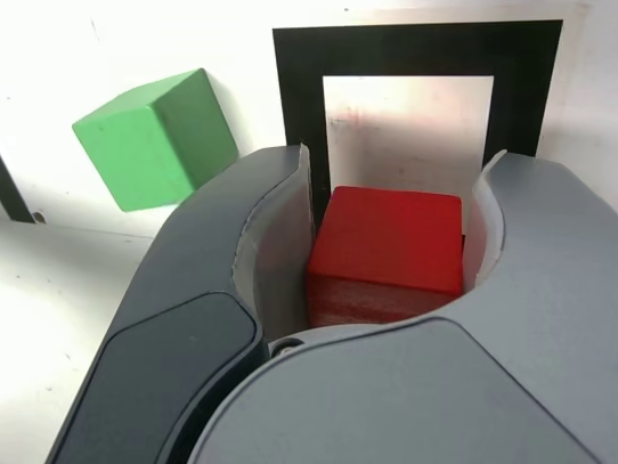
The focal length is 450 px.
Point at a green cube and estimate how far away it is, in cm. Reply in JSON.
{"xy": [156, 141], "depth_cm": 15.9}
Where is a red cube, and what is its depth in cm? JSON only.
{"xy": [384, 263], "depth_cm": 11.6}
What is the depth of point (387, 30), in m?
0.156
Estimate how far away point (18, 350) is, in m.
0.375
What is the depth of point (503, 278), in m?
0.068
